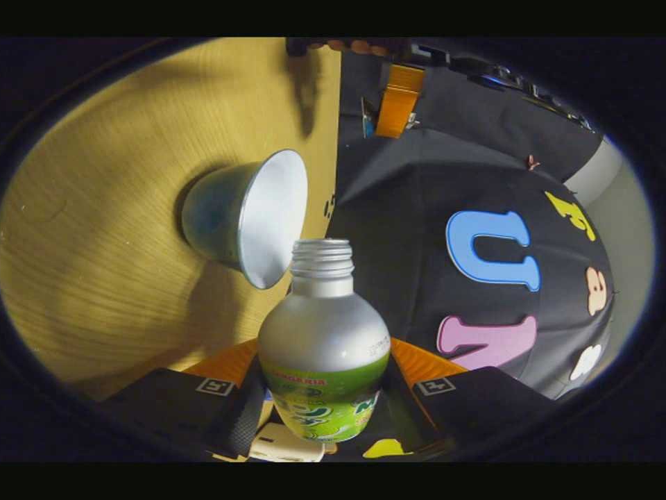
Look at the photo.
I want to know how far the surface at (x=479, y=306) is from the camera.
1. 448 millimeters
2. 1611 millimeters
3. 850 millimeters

1

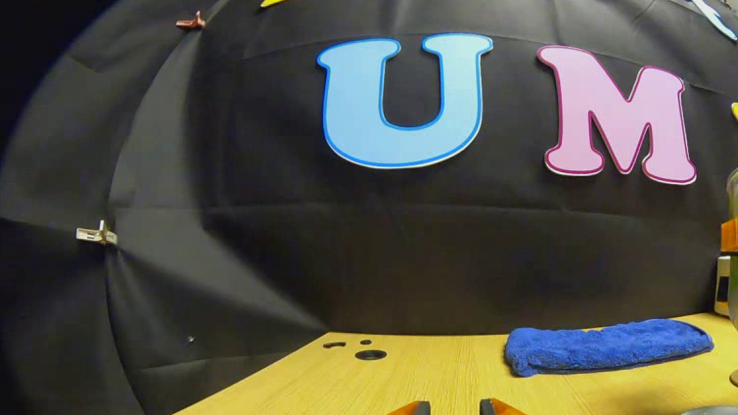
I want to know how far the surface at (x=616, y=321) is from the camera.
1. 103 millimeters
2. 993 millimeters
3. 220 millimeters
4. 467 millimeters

4

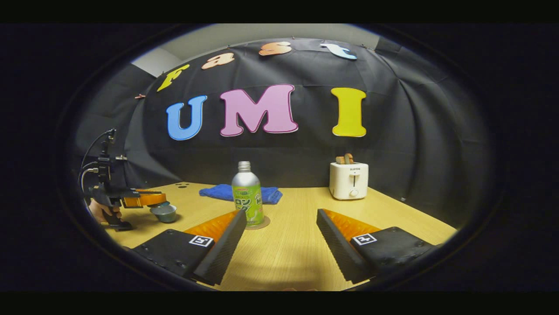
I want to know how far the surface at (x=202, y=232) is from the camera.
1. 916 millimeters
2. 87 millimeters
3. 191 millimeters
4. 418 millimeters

2

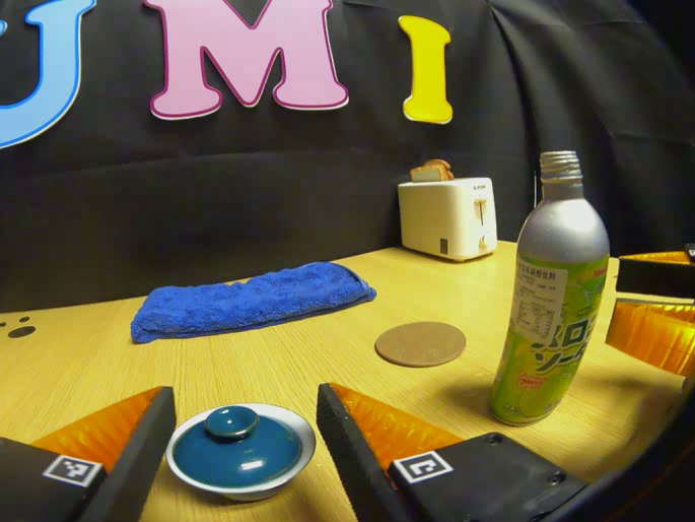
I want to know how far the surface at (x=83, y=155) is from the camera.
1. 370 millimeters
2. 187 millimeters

1

